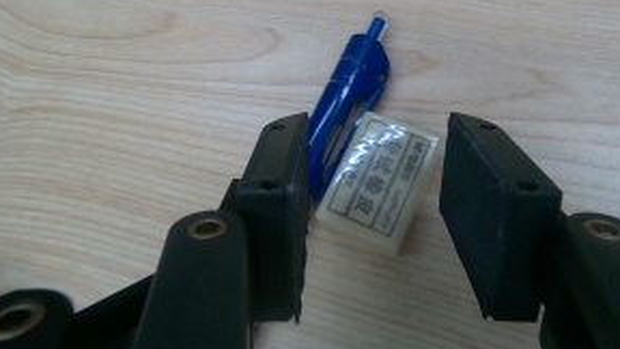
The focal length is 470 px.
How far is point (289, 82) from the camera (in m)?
0.15
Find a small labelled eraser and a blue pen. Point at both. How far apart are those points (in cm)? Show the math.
Small labelled eraser: at (367, 207), depth ≈ 11.7 cm
Blue pen: at (358, 80), depth ≈ 13.4 cm
Offset in the image plane ≈ 3.4 cm
Depth offset = 13.4 - 11.7 = 1.7 cm
Straight-line distance = √(offset in the image plane² + depth offset²) = √(3.4² + 1.7²) = 3.8 cm
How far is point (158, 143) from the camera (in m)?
0.15
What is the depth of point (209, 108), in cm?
15.1
